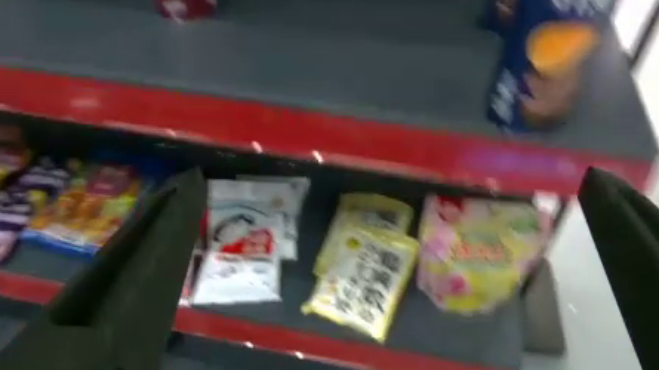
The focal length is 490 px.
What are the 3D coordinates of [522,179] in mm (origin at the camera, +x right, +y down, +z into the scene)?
(162, -4, 398)

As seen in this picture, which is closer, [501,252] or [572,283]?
[501,252]

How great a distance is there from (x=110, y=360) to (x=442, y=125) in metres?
0.357

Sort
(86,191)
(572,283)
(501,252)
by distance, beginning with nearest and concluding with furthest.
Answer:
(501,252) → (86,191) → (572,283)

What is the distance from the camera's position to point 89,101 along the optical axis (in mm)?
474

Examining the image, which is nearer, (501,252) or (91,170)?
(501,252)

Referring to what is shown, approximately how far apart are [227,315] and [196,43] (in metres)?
0.428

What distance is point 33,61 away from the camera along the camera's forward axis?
0.491m

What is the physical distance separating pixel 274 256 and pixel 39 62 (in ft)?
1.417

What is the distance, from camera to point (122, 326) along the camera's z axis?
82 millimetres

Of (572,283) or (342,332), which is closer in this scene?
(342,332)

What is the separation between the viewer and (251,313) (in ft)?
2.493

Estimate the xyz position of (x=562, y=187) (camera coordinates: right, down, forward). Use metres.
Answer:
(0.193, 0.002, 0.393)

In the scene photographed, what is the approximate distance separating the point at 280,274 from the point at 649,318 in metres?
0.735

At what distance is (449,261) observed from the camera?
2.260 ft

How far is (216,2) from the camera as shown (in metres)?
0.589

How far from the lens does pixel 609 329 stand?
127.4 cm

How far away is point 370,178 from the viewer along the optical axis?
890 millimetres

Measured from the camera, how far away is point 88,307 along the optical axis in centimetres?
8.4

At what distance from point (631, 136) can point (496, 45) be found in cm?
17.5

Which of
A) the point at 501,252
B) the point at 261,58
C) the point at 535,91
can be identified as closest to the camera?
the point at 535,91

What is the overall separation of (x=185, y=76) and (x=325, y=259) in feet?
1.406

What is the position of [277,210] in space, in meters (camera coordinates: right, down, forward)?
(-0.086, 0.047, 0.838)
